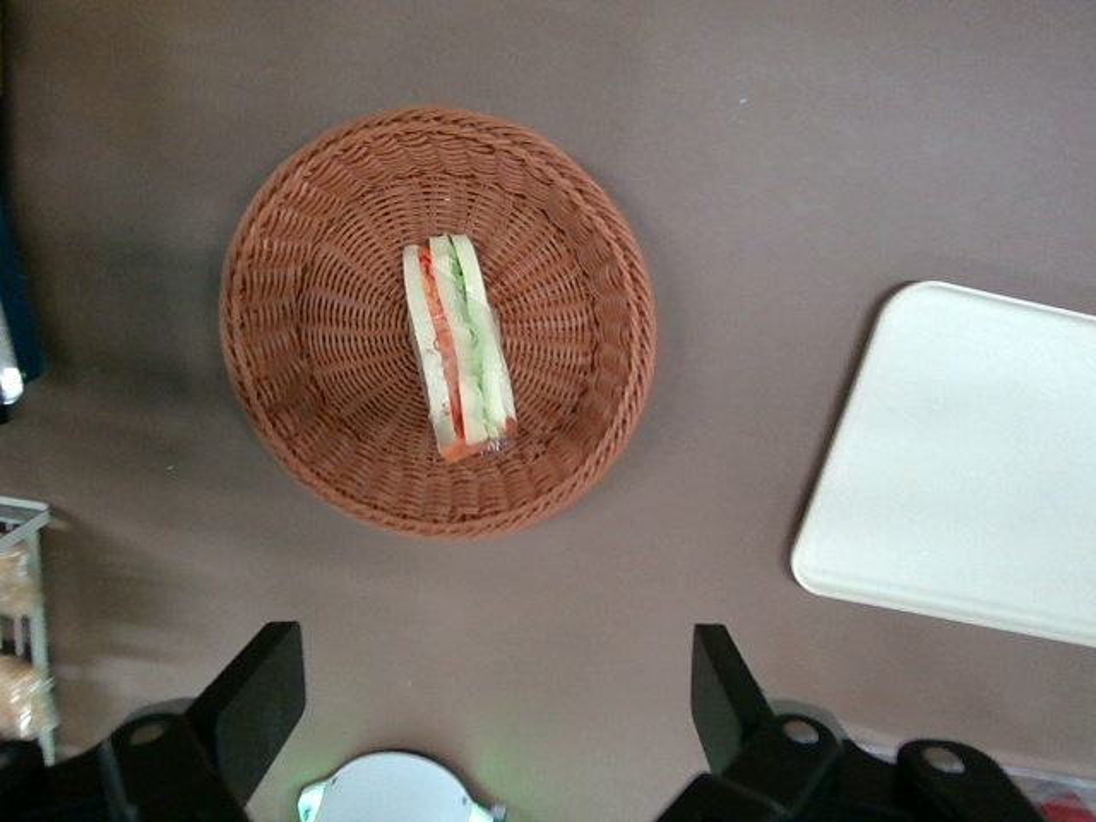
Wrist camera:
Which horizontal direction in the frame leads the sandwich to the tray seen at 976,464? Answer: Right.
In this wrist-camera shot, is the tray seen at 976,464 to the right or the left of the basket seen at 583,291? Answer: Right.
Compared to the basket seen at 583,291, is the tray seen at 976,464 down or up on screen? Answer: Down.
Quick check: is the basket seen at 583,291 too wide for fingers that open to 500 mm? Answer yes or no. Answer: No.
